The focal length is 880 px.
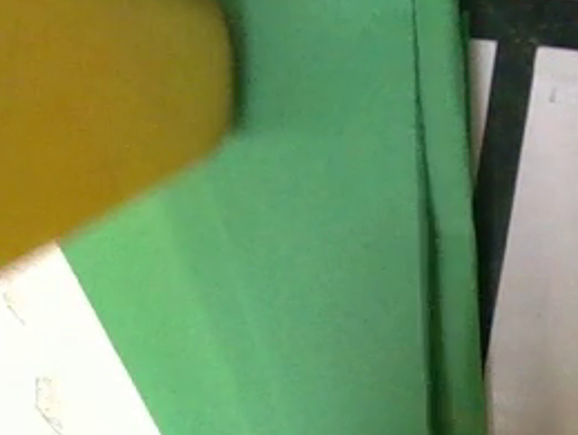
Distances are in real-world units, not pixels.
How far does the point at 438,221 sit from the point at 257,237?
0.024 meters

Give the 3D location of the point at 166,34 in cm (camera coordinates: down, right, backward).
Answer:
(-1.8, -1.2, -8.7)

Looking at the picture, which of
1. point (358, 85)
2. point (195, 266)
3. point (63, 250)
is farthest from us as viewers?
point (63, 250)

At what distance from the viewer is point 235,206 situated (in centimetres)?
9.8

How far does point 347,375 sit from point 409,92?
0.029 m

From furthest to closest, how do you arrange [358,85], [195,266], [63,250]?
[63,250]
[195,266]
[358,85]

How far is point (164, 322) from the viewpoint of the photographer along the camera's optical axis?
0.367 feet

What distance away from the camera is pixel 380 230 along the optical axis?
84 millimetres

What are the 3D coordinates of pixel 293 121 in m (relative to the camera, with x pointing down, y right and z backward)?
(-0.010, 0.001, -0.090)

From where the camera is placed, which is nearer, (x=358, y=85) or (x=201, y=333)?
(x=358, y=85)

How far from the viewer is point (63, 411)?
134 mm

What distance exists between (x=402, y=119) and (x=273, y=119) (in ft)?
0.054

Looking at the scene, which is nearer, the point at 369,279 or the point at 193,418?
the point at 369,279

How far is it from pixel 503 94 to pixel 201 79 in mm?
32

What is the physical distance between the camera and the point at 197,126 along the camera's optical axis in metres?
0.092

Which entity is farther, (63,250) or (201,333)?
(63,250)

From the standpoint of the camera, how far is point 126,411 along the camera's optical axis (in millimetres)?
122

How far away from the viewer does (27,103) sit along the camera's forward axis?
0.257ft

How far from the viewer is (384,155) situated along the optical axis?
8.2cm

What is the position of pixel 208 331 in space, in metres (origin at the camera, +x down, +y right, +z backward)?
(0.014, -0.010, -0.105)

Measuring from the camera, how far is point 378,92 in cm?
8.2
